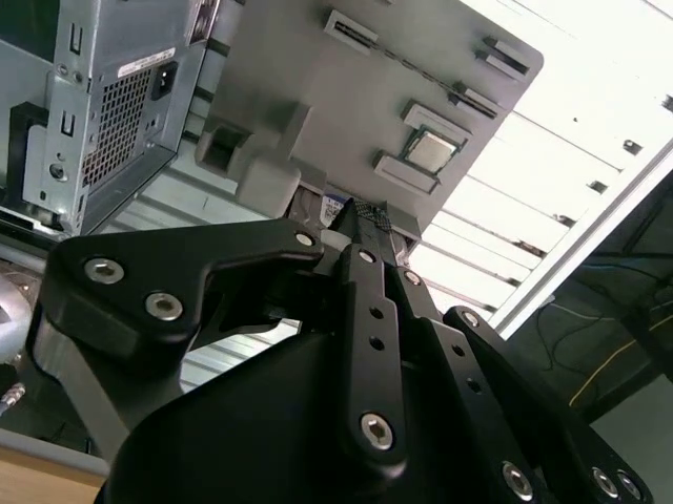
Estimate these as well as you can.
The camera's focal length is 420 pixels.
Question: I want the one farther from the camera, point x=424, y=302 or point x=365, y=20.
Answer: Point x=365, y=20

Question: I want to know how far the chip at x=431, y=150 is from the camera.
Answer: 34.3 centimetres

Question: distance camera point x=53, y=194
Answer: 20.5 centimetres

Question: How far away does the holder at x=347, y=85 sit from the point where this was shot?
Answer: 32.8 centimetres

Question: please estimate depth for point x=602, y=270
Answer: 134.7 centimetres

